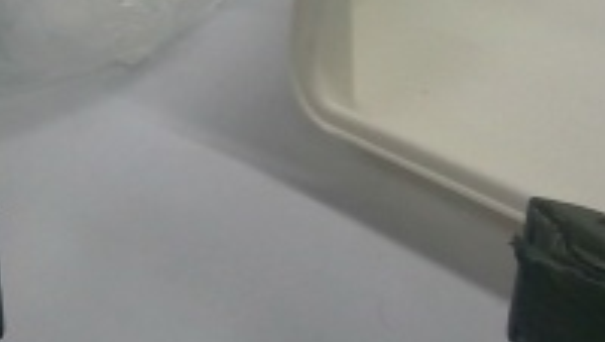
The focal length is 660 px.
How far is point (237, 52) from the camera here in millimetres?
230

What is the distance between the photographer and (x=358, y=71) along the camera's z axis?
216 millimetres

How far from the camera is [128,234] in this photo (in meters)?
0.18

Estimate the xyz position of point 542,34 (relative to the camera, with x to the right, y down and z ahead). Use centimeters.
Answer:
(7.7, -4.4, 23.0)

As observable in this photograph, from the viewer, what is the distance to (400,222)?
18.4 centimetres

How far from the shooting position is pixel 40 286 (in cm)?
16.5

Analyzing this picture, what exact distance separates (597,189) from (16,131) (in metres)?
0.17

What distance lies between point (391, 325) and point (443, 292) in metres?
0.02

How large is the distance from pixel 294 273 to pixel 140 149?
0.209 feet

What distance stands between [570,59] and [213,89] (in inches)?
4.43

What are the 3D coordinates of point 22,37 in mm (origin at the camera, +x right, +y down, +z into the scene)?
(-96, -46, 217)

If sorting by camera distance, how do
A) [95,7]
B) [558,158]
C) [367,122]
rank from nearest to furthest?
[367,122] → [558,158] → [95,7]

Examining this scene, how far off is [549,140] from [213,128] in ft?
0.32

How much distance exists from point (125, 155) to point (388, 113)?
0.08 meters

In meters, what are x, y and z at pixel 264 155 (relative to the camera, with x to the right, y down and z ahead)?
(-0.012, -0.004, 0.198)

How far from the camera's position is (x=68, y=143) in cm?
19.8

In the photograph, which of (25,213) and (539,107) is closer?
(25,213)

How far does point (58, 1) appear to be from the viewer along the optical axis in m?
0.22

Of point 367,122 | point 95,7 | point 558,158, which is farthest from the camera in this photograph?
point 95,7

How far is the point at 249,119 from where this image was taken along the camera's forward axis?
0.683 feet

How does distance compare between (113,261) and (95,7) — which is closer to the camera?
(113,261)

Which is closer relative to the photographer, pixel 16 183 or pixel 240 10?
pixel 16 183

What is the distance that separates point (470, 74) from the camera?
217 mm
